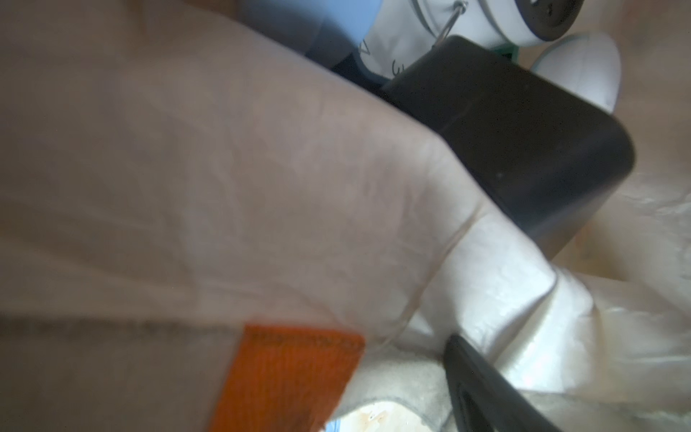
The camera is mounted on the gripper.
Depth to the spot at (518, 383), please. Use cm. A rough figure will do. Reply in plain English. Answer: Looking through the camera, the spot at (518, 383) is about 9 centimeters away.
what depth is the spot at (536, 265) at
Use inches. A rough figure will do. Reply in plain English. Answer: The camera sees the spot at (536, 265) at a depth of 3 inches.
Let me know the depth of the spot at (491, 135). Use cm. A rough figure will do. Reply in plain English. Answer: From where the picture was taken, the spot at (491, 135) is about 8 centimeters away.
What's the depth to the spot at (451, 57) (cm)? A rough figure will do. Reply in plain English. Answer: In camera coordinates, the spot at (451, 57) has a depth of 10 centimeters.
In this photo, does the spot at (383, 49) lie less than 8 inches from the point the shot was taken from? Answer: yes
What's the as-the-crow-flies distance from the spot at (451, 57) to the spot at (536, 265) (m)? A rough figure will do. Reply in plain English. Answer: As the crow flies, the spot at (451, 57) to the spot at (536, 265) is 0.08 meters.
